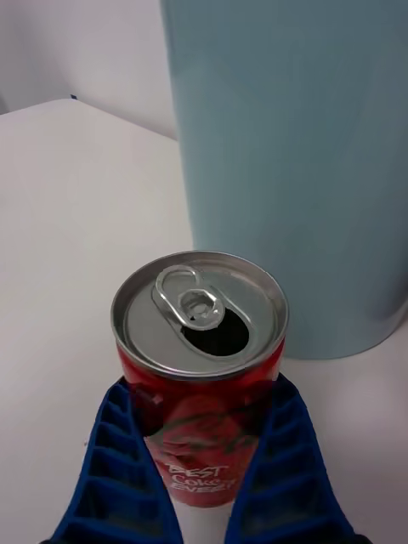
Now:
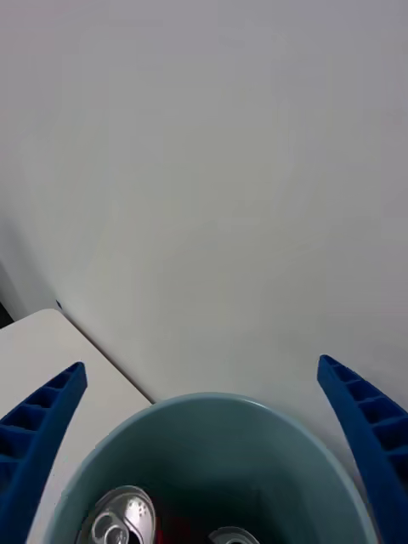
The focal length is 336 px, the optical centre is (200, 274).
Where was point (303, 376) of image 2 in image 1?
out of view
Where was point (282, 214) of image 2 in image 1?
out of view
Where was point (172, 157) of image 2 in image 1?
out of view
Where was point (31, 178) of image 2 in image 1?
out of view
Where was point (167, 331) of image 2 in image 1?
out of view
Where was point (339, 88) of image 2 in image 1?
out of view
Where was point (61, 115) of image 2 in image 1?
out of view
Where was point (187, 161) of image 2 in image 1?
out of view
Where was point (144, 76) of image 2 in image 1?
out of view
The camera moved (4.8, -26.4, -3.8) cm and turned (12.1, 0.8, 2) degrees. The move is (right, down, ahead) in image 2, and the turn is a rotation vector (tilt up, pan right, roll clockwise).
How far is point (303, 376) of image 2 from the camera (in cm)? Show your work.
Match in image 1: out of view, so can't triangulate
Depth by eye ≈ 23.7 cm
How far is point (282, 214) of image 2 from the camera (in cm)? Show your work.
Match in image 1: out of view, so can't triangulate
Depth by eye ≈ 19.1 cm
